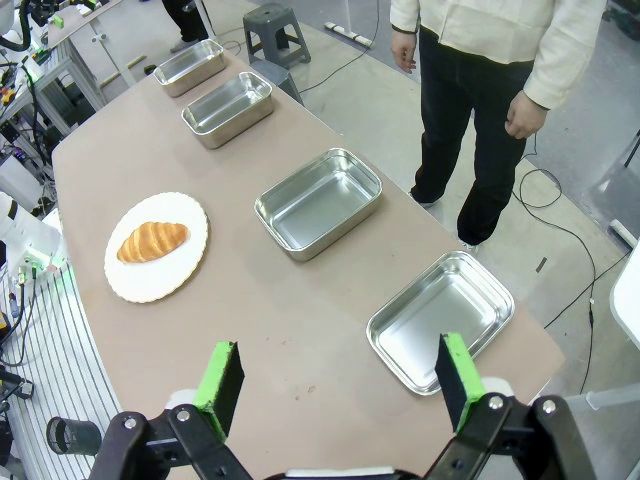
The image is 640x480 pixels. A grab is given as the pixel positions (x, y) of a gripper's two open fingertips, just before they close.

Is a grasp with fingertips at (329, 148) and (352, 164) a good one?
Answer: No

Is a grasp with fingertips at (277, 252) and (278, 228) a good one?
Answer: No

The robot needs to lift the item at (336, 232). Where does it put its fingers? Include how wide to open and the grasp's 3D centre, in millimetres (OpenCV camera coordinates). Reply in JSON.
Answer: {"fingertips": [[254, 237], [282, 216]], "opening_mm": 55, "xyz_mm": [-83, -33, 575]}

